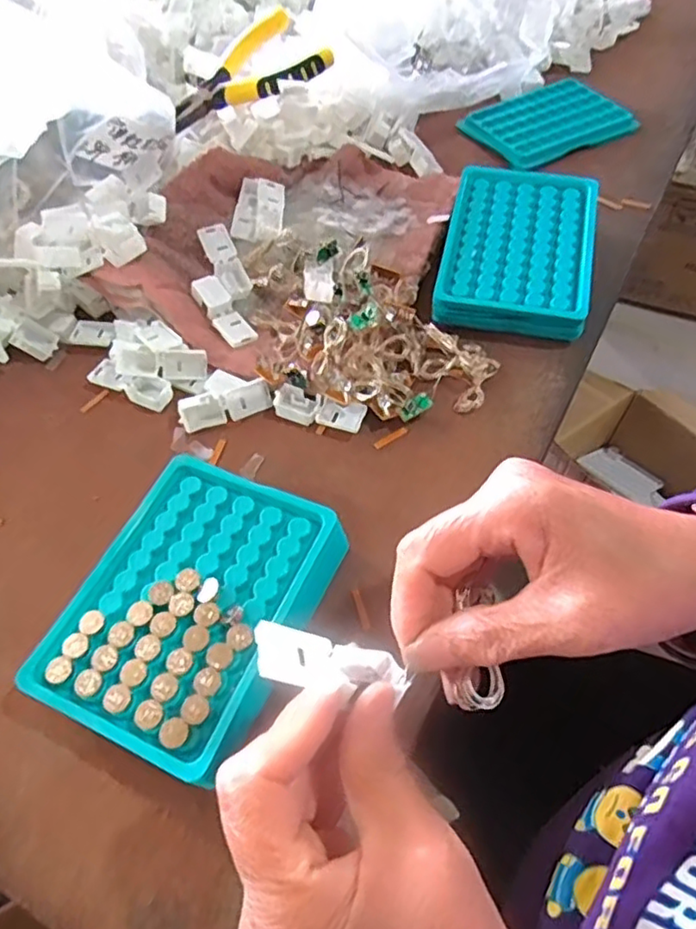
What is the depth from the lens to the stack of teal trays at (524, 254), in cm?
43.2
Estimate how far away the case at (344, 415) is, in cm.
37.8
